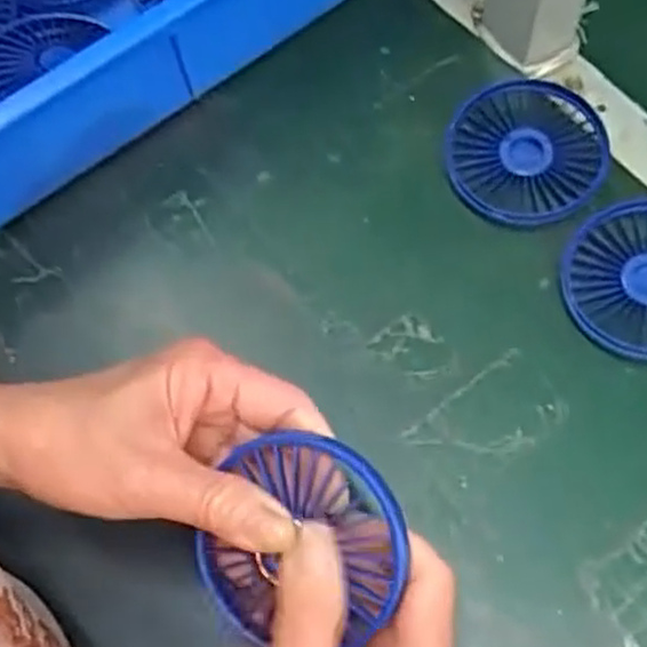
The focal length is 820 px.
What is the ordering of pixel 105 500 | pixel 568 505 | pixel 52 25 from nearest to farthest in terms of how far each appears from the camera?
pixel 105 500, pixel 568 505, pixel 52 25

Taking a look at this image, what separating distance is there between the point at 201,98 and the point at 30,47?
101 millimetres

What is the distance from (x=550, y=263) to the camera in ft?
1.429

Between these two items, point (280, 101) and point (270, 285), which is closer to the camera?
point (270, 285)

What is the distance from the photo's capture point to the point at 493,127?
0.468 m

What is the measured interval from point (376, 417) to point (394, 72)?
8.56 inches

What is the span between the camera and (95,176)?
19.10 inches

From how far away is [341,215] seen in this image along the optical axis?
0.468 metres

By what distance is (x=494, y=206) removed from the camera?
0.453 metres

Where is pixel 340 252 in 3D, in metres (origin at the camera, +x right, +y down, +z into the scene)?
(0.009, -0.040, 0.457)

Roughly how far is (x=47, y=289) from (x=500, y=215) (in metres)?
0.255

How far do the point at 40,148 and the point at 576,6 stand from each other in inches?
12.18

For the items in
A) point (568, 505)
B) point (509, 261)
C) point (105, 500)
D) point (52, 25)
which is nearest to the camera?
point (105, 500)

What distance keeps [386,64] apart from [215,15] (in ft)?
0.358

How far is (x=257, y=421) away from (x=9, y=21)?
0.322 metres

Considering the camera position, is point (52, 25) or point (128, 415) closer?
point (128, 415)

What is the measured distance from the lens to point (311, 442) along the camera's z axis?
1.044ft

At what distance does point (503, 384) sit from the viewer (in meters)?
0.415

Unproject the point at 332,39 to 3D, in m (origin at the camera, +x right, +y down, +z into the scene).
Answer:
(0.005, -0.177, 0.517)

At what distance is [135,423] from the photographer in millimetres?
313

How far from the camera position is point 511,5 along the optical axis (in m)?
0.472

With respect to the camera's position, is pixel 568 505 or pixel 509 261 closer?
pixel 568 505

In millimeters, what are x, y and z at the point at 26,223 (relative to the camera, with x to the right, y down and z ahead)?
(-171, -57, 480)
